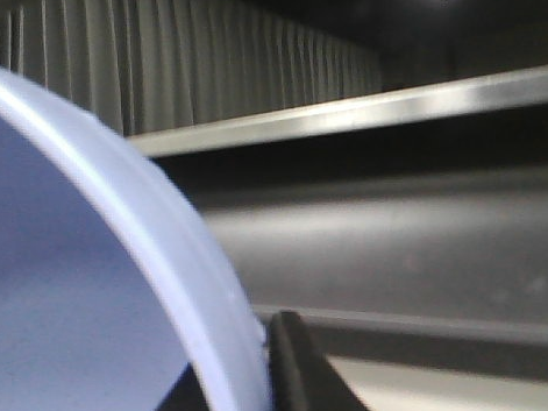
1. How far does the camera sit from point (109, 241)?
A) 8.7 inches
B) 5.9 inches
B)
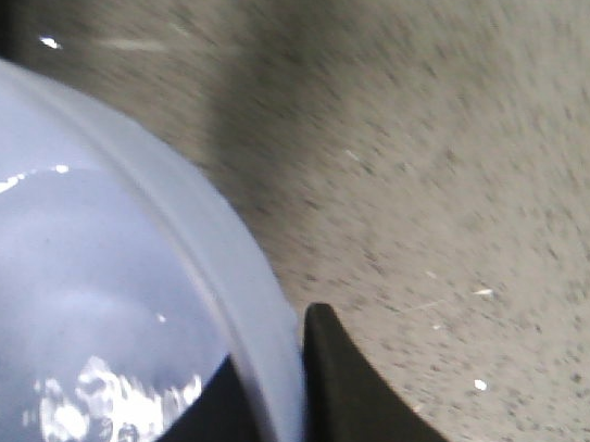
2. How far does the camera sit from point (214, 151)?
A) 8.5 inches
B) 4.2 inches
A)
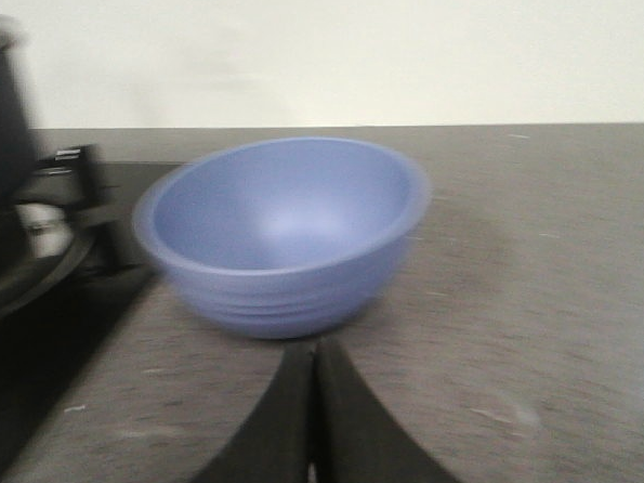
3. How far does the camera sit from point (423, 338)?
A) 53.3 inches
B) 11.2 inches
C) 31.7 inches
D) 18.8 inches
B)
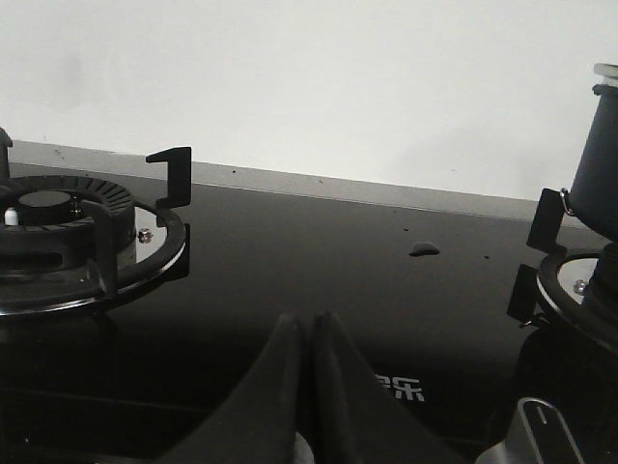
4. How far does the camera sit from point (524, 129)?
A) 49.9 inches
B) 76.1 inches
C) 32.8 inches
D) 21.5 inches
D)
